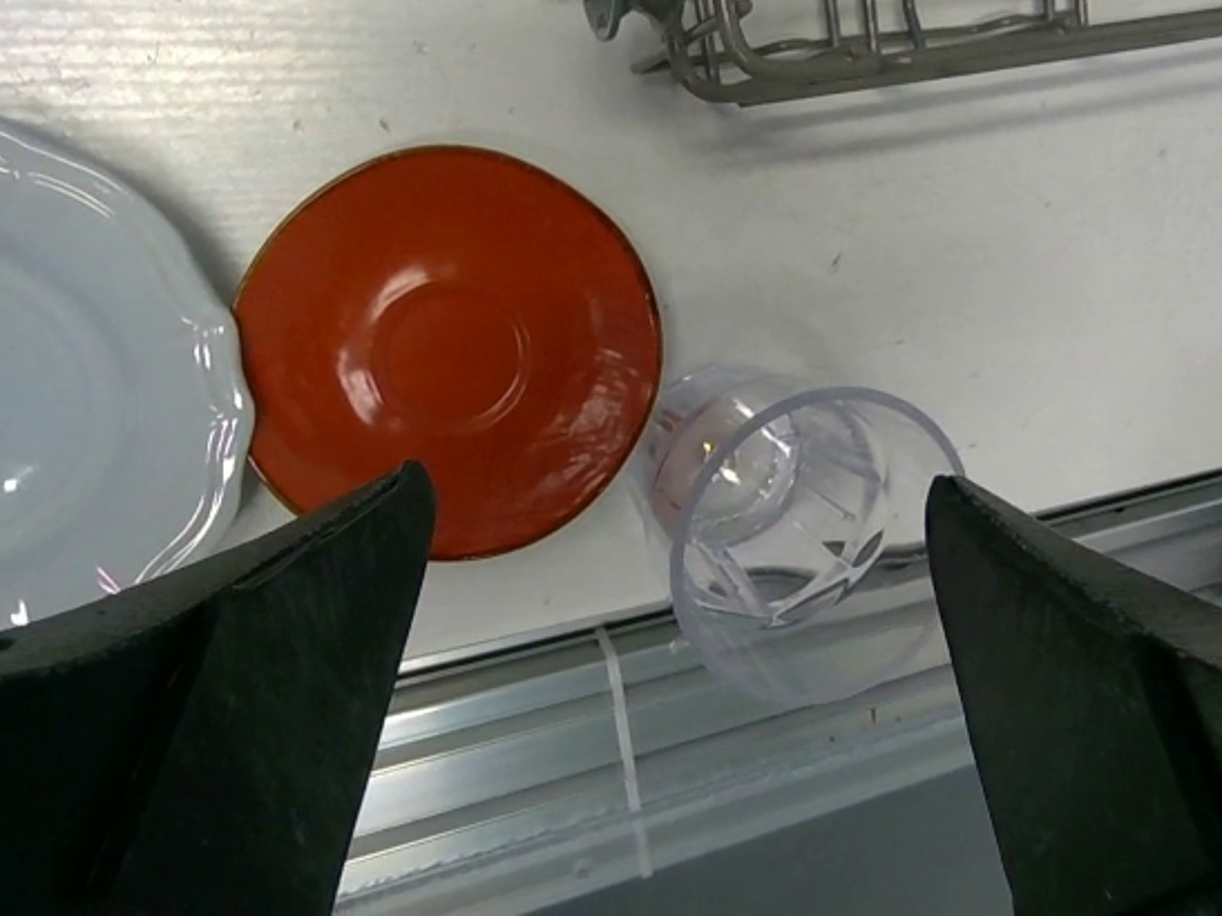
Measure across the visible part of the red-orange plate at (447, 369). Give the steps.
Real span ≈ 11.8 cm
Edge pixels: (242, 279), (646, 418)
Span in pixels = sqrt((646 - 242)^2 + (418 - 279)^2) = 427 px
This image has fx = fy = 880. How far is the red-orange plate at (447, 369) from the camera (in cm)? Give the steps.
Depth = focal length * real span / span in pixels = 880 * 11.8 / 427 = 24.3 cm
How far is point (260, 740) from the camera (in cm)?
9.5
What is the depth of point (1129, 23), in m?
0.317
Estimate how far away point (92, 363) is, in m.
0.231
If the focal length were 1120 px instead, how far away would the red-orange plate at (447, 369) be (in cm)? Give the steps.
Depth = focal length * real span / span in pixels = 1120 * 11.8 / 427 = 31.0 cm
